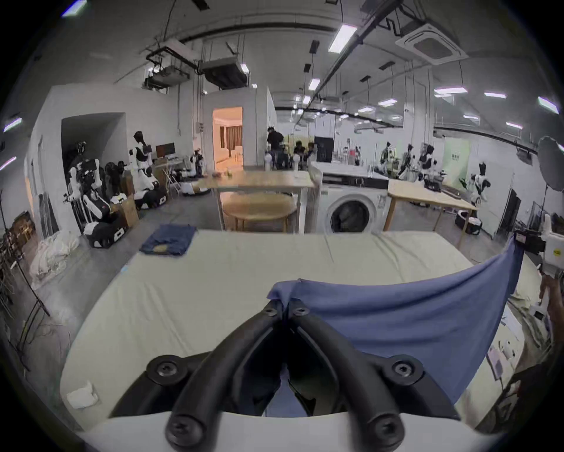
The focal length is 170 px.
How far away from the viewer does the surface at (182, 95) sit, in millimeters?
about 3750 millimeters
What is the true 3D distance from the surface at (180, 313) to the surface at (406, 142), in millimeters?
about 7444 millimeters
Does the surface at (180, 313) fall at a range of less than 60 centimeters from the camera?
yep
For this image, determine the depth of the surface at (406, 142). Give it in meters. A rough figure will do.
about 4.69 meters
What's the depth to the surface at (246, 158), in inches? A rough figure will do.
about 222 inches
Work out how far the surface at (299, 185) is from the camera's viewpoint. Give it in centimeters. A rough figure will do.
about 121 centimeters
